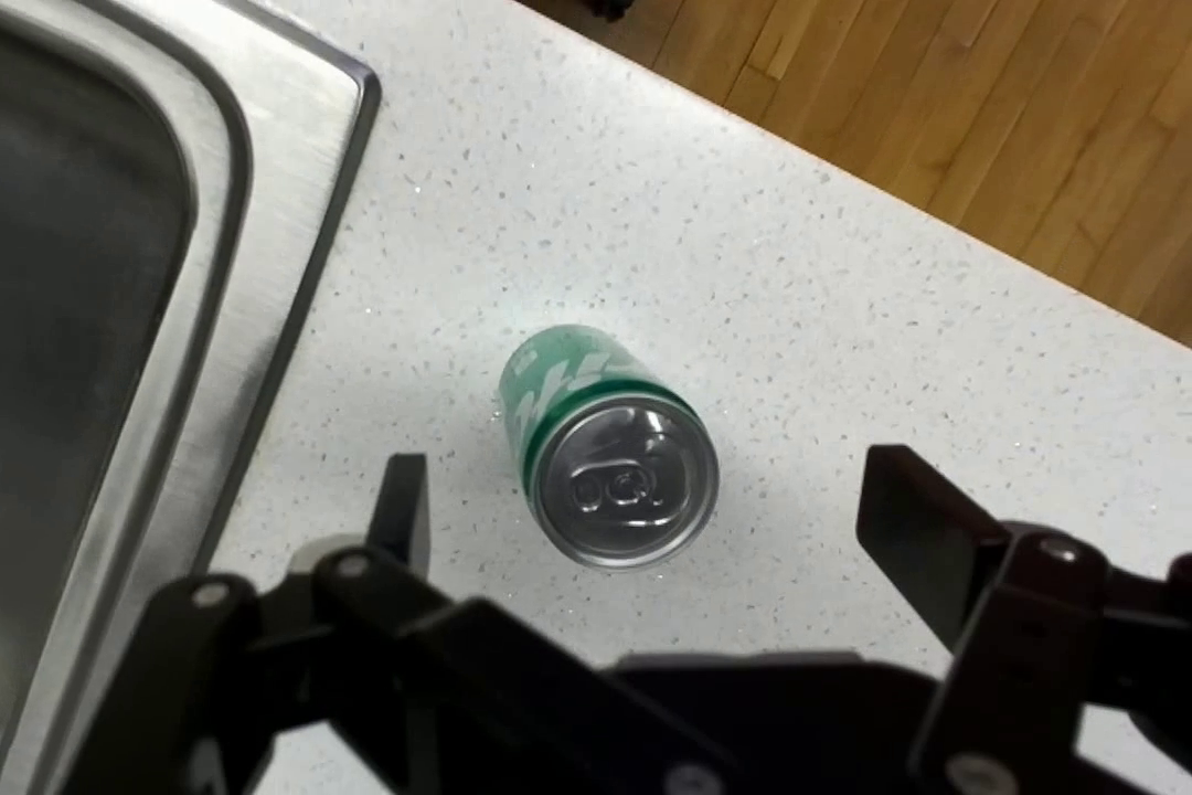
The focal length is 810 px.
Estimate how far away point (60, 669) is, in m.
0.34
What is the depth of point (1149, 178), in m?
1.21
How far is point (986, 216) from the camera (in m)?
1.21
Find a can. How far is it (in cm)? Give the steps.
Position in the image: (610, 443)
Opposite edges: (522, 485), (686, 403)
Span in the image = sqrt((686 - 522)^2 + (485 - 403)^2) = 183 px
Physical span: about 5.1 cm
Depth = focal length * physical span / span in the image = 810 * 5.1 / 183 = 22.6 cm
